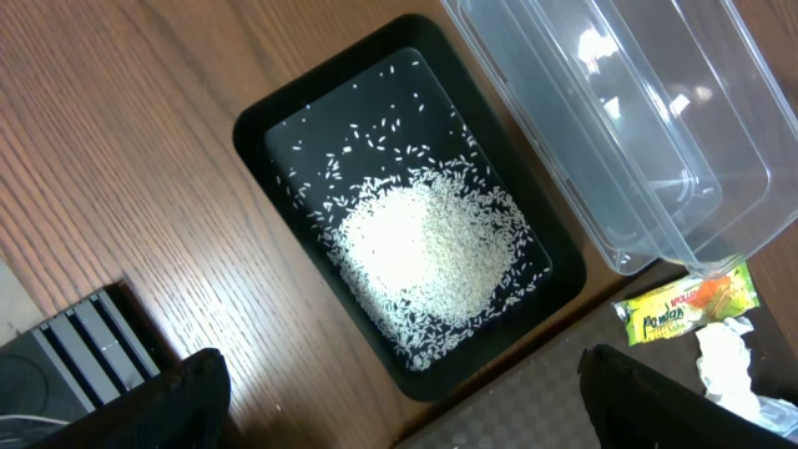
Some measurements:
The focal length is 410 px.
Prompt: Would a 40 centimetres slot accommodate the black tray widthwise?
Response: yes

Prompt: How long would the black tray be if I held it up to a ruler?
Response: roughly 28.9 centimetres

Prompt: Camera distance of the black tray?
Response: roughly 35.0 centimetres

